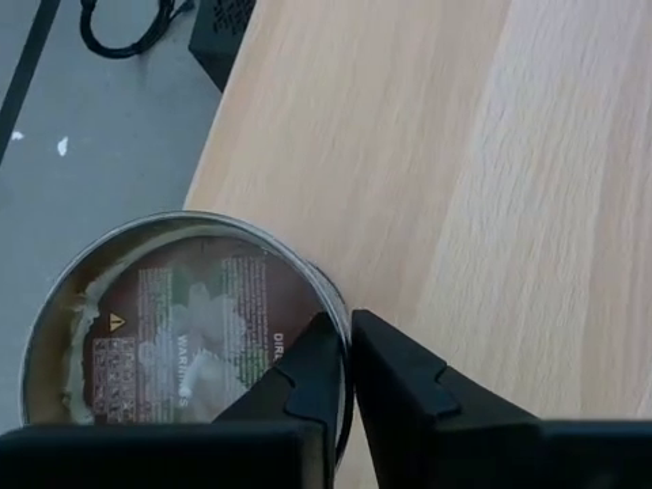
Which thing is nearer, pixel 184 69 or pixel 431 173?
pixel 431 173

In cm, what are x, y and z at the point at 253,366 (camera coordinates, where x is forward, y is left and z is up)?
(11.1, 1.9, -3.1)

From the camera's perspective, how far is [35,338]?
0.106 metres

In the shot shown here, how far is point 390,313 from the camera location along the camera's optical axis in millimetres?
176

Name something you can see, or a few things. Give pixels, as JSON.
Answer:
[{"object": "clear glass jar", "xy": [174, 348]}]

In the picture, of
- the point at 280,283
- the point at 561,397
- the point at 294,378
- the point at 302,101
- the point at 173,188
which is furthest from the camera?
the point at 173,188

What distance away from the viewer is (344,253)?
181 mm

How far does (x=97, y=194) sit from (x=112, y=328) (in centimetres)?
135.9

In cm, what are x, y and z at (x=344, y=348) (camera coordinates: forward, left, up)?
(9.7, -0.4, -2.3)

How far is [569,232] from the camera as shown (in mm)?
174

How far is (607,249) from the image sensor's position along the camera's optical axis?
17.2 cm

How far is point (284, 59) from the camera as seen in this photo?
193mm

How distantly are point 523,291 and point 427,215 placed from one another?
0.046m

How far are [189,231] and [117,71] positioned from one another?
4.847 feet

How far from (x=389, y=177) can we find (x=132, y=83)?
4.553 ft

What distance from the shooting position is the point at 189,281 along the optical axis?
0.114m

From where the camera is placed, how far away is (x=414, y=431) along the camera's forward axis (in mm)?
64

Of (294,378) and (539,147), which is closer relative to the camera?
(294,378)
